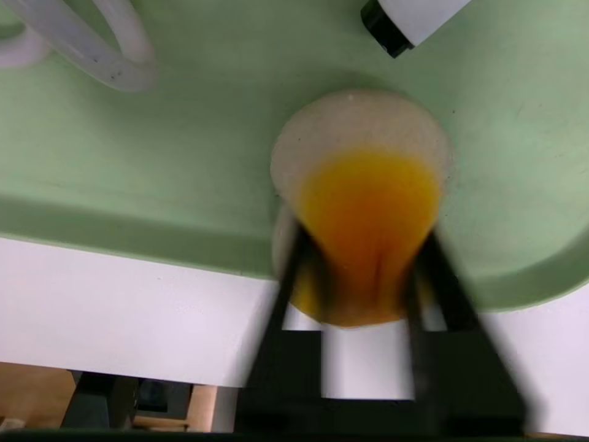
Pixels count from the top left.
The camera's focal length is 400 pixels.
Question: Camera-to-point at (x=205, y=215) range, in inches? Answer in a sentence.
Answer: I'd say 5.5 inches.

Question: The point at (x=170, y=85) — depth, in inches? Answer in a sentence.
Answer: Its depth is about 4.2 inches.

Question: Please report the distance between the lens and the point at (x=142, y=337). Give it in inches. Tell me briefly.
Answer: 8.3 inches.

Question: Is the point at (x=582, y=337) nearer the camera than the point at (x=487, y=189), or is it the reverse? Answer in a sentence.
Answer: It's the point at (x=487, y=189).

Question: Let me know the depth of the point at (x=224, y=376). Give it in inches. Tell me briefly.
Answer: 9.5 inches, roughly.

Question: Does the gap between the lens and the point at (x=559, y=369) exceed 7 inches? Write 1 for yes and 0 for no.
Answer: 1

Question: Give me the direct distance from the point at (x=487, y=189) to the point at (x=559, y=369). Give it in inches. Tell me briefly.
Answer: Straight line: 6.3 inches.

